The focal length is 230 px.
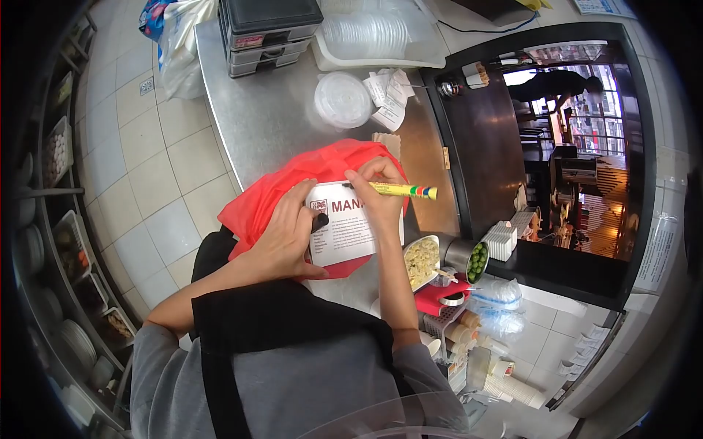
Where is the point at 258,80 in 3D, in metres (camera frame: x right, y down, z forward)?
(-0.217, -0.309, 0.378)

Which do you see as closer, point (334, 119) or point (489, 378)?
point (334, 119)

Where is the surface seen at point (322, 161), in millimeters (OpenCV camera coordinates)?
(-66, -114, 398)

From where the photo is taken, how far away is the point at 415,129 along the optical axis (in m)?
0.61

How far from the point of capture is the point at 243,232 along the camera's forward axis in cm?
32.8

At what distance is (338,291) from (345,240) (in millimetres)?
246

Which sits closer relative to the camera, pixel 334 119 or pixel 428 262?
pixel 334 119

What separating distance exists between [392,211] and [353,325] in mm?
160

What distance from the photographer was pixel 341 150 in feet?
1.34

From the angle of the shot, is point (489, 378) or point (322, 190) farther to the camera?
point (489, 378)

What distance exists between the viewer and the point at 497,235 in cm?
74.2

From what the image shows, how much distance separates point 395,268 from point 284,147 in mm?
327

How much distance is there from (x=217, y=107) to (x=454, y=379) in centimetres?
141.3

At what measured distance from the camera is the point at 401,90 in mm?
526

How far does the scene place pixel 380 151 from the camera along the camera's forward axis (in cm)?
41.6

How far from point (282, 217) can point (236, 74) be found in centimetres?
33.8

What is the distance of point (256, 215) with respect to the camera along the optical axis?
345mm

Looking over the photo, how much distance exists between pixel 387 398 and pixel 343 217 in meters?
0.25

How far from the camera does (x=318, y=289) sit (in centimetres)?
52.5

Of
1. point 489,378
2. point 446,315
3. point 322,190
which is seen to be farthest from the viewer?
point 489,378

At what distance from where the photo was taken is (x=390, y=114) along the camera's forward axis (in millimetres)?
514

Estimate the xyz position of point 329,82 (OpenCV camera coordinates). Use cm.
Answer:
(-6.4, -30.6, 41.7)

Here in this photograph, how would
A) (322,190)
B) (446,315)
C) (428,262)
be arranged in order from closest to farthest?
(322,190) → (428,262) → (446,315)
